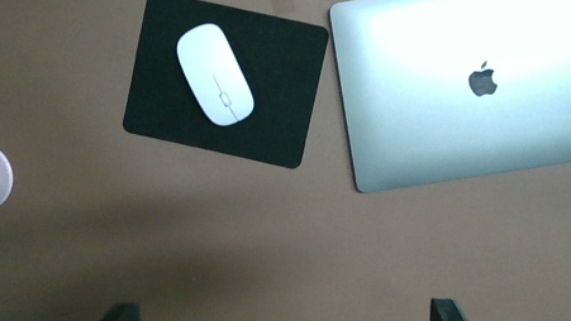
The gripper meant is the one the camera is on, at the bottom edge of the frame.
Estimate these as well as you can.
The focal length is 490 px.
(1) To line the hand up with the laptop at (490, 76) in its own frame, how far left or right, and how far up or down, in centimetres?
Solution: right 19.6 centimetres / up 8.4 centimetres
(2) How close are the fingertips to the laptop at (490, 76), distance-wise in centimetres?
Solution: 43.4 centimetres
